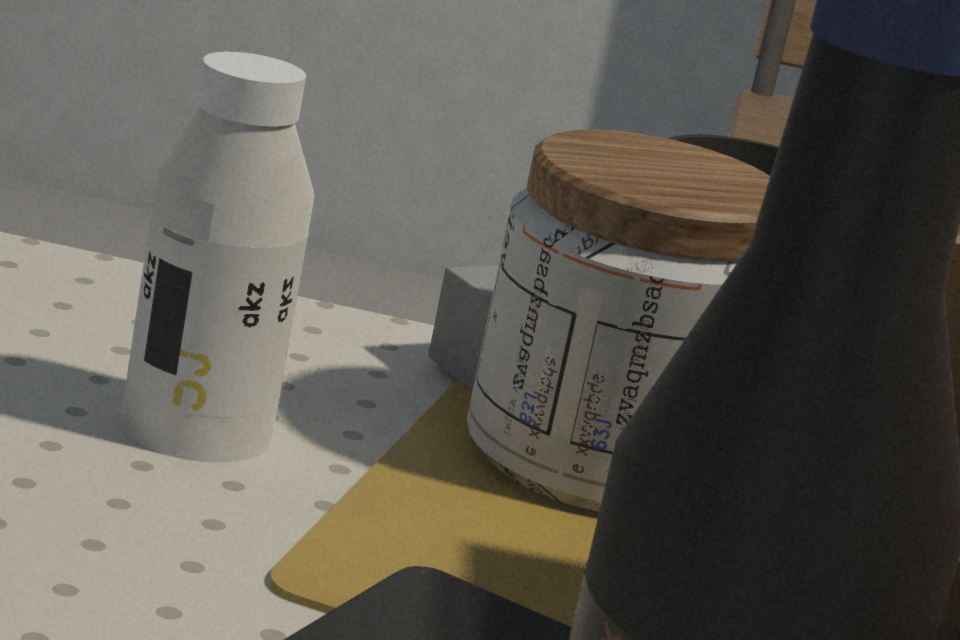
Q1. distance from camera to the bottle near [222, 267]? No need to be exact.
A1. roughly 64 cm

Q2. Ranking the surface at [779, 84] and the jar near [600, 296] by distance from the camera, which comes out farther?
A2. the surface at [779, 84]

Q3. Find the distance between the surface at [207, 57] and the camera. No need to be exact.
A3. roughly 65 cm

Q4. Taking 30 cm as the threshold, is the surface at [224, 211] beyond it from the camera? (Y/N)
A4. Y

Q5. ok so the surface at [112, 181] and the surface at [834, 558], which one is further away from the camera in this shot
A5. the surface at [112, 181]

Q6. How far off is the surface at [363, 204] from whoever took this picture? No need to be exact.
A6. roughly 330 cm

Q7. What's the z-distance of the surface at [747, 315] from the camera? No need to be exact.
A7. roughly 35 cm

